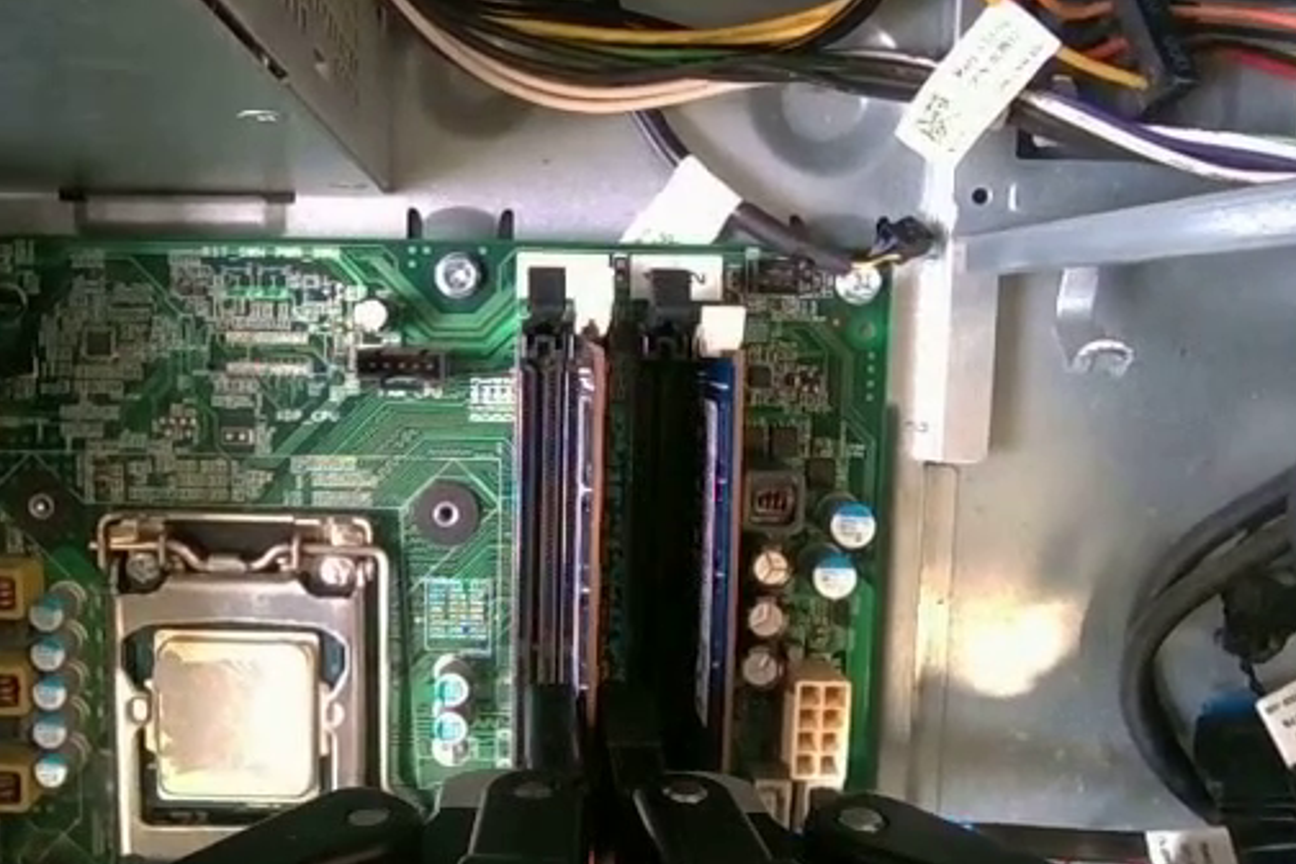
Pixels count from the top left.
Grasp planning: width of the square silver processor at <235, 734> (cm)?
3.1
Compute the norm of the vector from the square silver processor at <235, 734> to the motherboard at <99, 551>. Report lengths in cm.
4.2
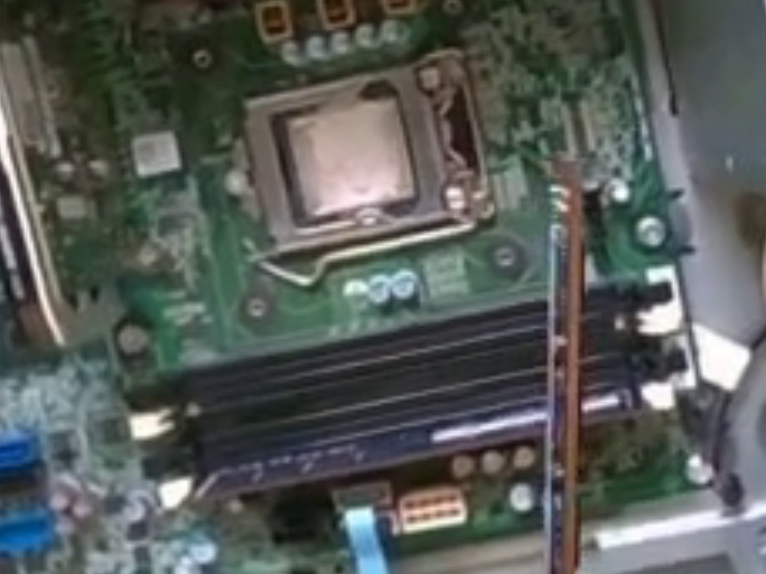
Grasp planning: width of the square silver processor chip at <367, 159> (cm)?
4.6
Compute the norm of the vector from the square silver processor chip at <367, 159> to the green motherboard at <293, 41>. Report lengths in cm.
4.0
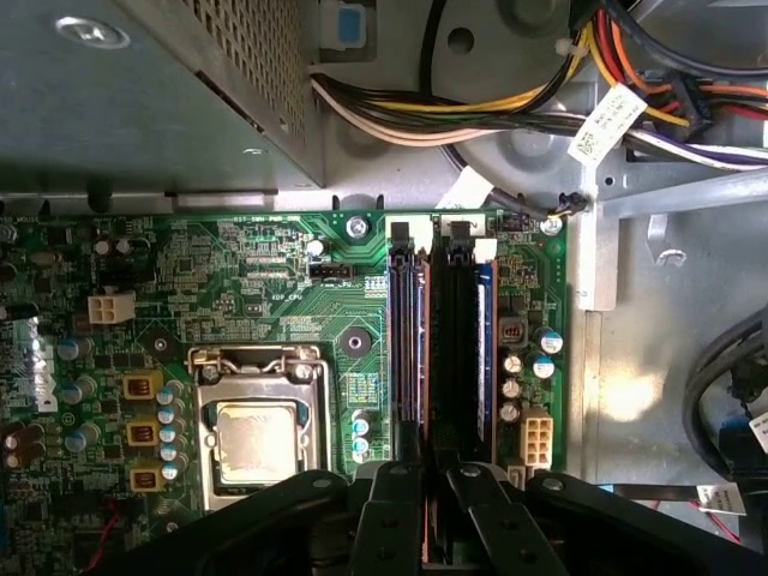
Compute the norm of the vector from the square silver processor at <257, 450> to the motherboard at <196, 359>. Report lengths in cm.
4.2
